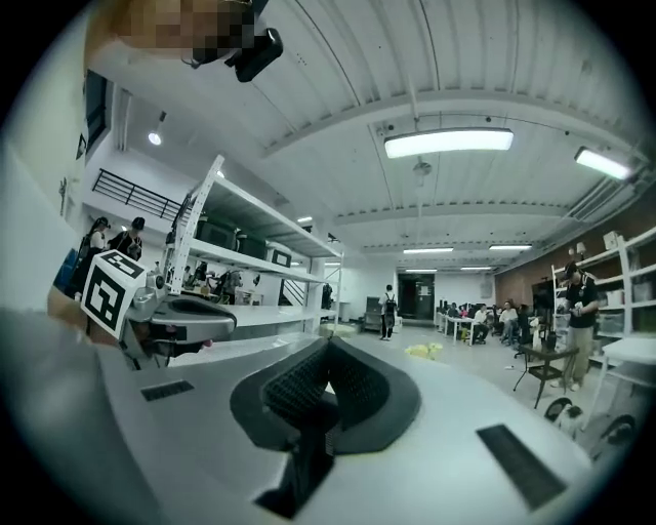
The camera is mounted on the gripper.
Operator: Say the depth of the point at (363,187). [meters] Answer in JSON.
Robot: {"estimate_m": 2.25}
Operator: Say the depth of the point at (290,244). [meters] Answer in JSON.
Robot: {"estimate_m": 1.99}
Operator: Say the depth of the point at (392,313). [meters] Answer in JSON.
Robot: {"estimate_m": 4.28}
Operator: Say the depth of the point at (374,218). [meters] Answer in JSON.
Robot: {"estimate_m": 2.88}
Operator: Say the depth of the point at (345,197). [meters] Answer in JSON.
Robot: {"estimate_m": 2.58}
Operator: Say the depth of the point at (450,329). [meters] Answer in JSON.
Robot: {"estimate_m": 4.47}
